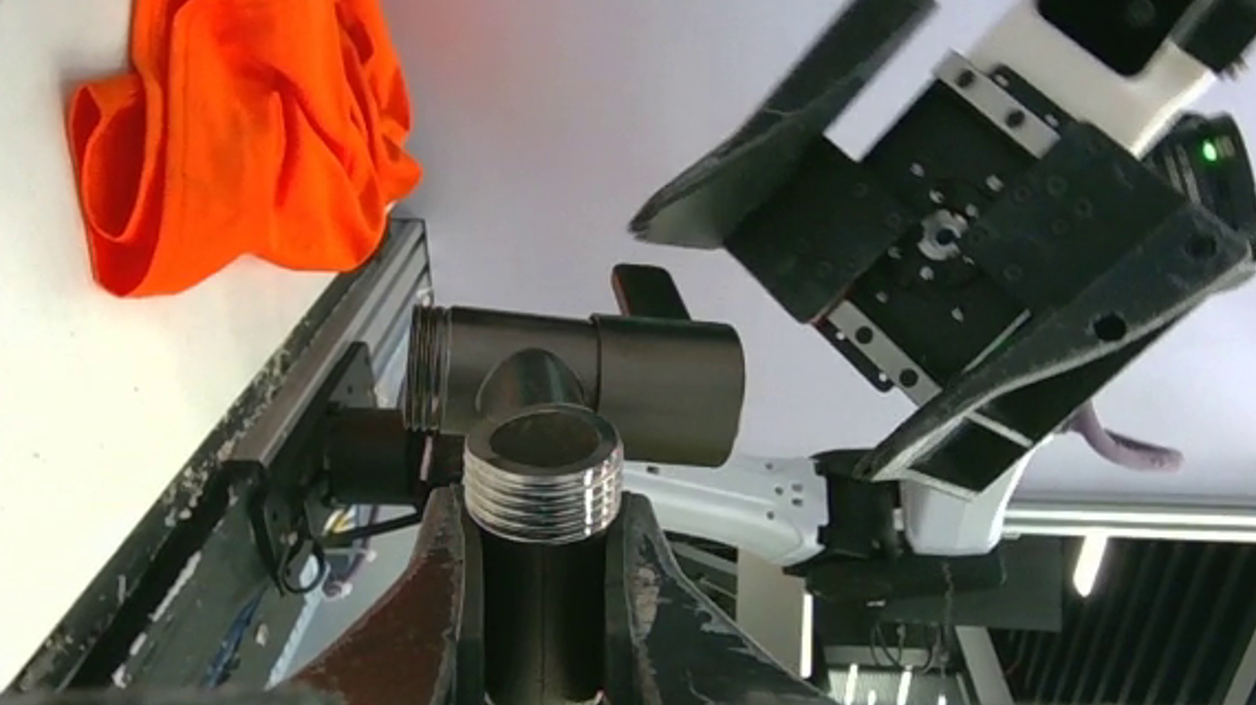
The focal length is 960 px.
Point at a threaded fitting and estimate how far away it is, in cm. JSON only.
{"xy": [540, 454], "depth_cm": 11.7}
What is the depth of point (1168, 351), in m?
0.839
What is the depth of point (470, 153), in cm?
81.8
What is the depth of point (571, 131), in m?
0.800
